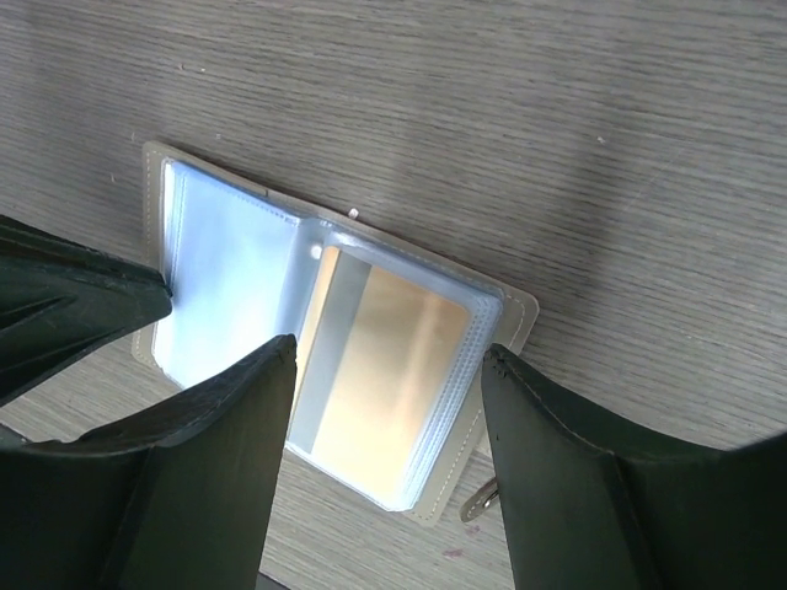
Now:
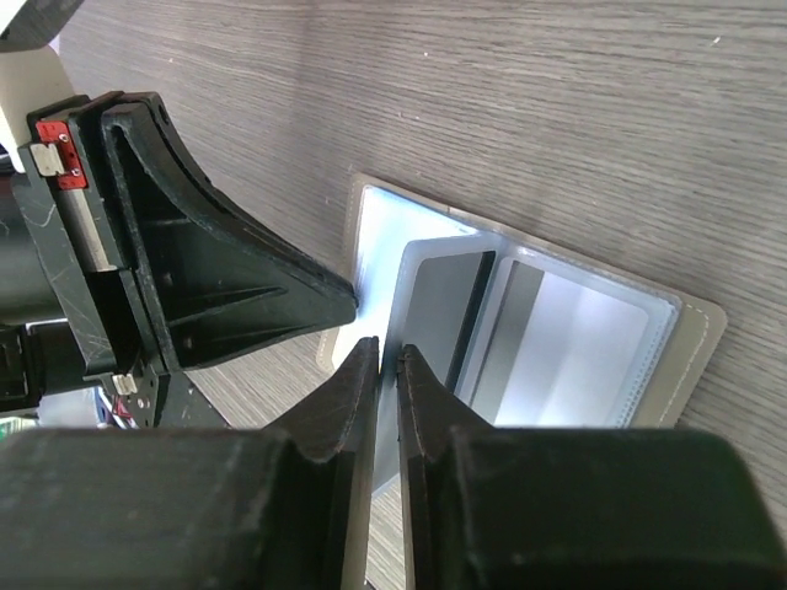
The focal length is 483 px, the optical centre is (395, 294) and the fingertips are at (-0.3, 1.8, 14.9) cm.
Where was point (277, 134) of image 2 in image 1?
[22, 98]
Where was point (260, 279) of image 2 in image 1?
[33, 293]
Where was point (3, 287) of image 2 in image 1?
out of view
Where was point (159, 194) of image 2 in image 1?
out of view
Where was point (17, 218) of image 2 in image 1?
out of view
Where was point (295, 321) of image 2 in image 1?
[97, 329]
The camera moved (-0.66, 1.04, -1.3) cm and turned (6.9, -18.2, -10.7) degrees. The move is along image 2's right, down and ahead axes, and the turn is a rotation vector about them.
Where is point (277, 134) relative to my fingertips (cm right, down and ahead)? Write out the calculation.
Match in image 1: (22, 98)
Lens distortion: small, but the shift is too small to rely on once the turn is undone
Depth by eye ≈ 27.1 cm
Right of the camera = (x - centre x) · depth / focal length = (277 - 395) · 27.1 / 483 = -6.6 cm
Down from the camera = (y - centre y) · depth / focal length = (134 - 294) · 27.1 / 483 = -9.0 cm
Offset = (right, down, depth) - fingertips = (-6.6, -9.0, 27.1) - (-0.3, 1.8, 14.9) = (-6.3, -10.8, 12.2) cm
Between the fingers? no
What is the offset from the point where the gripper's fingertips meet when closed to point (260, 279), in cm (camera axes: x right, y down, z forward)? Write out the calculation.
Match in image 1: (33, 293)
Lens distortion: small
Corrected for the turn = (33, 293) rotated by (-6.9, 18.2, 10.7) degrees = (232, 303)
Disparity in x = 232 - 260 = -28 px
Pixels from centre = 232 - 395 = -163 px
Depth = (focal length · move right - pixels from centre · move ahead) / disparity = (483 · (-0.66) - (-163) · (-1.3)) / (-28) = (-318.78 - 211.9) / (-28) = -530.68 / (-28) = 19.0 cm
Right of the camera = (x - centre x) · depth / focal length = (260 - 395) · 19.0 / 483 = -5.3 cm
Down from the camera = (y - centre y) · depth / focal length = (279 - 294) · 19.0 / 483 = -0.6 cm
Offset = (right, down, depth) - fingertips = (-5.3, -0.6, 19.0) - (-0.3, 1.8, 14.9) = (-5.0, -2.4, 4.1) cm
Between the fingers? no
